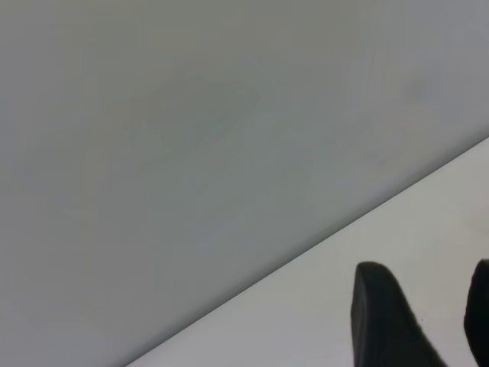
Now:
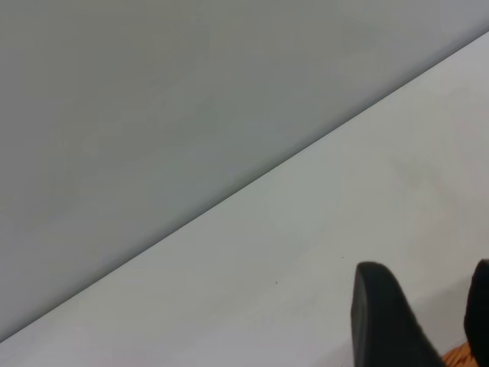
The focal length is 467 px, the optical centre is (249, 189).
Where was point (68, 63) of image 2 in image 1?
[160, 136]
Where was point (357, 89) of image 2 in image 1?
[428, 149]
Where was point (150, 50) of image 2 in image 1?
[231, 121]
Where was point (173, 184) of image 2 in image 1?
[247, 243]
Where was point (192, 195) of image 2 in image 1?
[264, 253]
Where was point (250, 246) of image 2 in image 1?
[323, 306]
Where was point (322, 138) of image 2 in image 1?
[393, 196]
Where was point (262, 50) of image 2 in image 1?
[333, 116]
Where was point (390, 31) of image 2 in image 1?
[460, 93]
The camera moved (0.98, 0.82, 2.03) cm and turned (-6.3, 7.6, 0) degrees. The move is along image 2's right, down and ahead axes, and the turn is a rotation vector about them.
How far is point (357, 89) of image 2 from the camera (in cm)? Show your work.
In image 1: (428, 149)
Lens distortion: small
Without the rotation = (428, 149) rotated by (6.3, -7.6, 0) degrees = (362, 99)
Parallax in y = 99 - 89 = 10 px
Pixels from centre = 99 - 189 = -90 px
Depth = (focal length * move down - pixels from centre * move ahead) / parallax = (467 * 0.82 - (-90) * 2.03) / 10 = (382.94 - (-182.7)) / 10 = 565.64 / 10 = 56.6 cm
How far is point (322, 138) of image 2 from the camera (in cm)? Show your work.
In image 1: (393, 196)
Lens distortion: small
Without the rotation = (393, 196) rotated by (6.3, -7.6, 0) degrees = (328, 145)
Parallax in y = 145 - 138 = 7 px, too small to triangulate
Estimated depth ~ 57.9 cm
